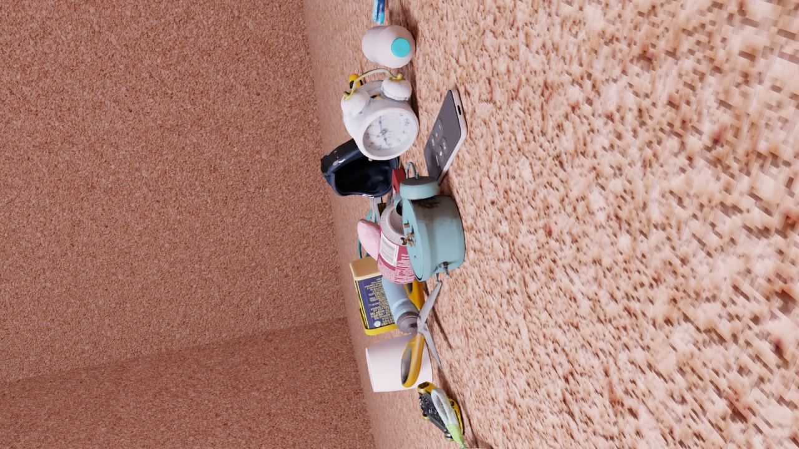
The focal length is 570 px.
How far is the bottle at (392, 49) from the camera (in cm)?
63.9
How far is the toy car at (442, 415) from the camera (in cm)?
73.4
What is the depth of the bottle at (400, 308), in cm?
89.7
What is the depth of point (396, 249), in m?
0.664
